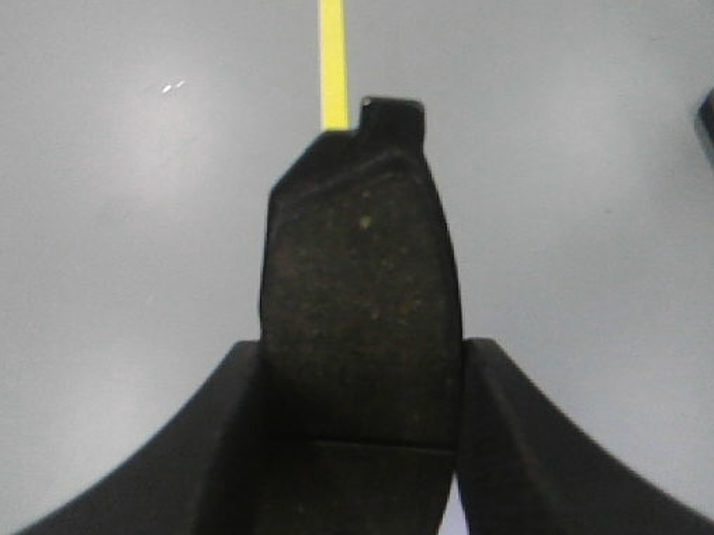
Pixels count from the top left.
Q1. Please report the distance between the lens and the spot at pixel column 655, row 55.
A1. 1.66 m

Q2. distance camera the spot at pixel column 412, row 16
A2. 1.67 m

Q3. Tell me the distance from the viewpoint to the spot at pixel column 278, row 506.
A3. 0.13 m

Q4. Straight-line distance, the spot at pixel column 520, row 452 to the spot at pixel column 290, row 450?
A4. 0.05 m

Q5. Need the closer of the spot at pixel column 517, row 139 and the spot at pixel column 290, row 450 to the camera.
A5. The spot at pixel column 290, row 450

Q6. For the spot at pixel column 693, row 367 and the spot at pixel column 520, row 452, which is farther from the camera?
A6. The spot at pixel column 693, row 367

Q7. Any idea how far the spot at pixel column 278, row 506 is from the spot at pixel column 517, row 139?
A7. 1.44 m

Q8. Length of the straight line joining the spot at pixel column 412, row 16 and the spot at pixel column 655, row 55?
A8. 0.60 m

